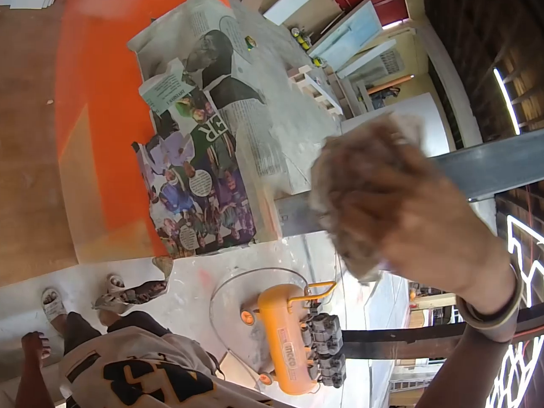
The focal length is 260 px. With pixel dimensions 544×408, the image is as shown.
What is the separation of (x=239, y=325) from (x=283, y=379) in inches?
22.00

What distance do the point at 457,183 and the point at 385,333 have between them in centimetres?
202.3

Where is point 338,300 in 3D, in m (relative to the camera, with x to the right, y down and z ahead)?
(0.884, 1.233, 3.109)

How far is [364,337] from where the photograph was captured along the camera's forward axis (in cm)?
182.7

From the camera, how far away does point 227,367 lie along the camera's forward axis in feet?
4.91

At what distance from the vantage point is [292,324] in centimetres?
162.8

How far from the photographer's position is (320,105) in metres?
3.93

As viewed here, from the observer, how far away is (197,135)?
13.64 inches

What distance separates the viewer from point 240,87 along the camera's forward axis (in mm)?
325

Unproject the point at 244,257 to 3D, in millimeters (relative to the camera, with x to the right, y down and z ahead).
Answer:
(-204, 411, 1937)

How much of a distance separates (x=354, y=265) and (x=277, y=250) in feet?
6.69

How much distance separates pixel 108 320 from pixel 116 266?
0.31 metres

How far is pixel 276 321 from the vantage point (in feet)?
5.37

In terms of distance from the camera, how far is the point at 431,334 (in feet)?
4.94

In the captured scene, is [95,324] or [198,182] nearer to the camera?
[198,182]

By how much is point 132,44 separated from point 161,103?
0.603ft

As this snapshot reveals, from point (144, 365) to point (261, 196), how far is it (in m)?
0.34

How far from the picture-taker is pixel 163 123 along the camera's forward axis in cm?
34.7

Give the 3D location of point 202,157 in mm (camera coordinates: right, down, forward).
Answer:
(-99, -68, 358)
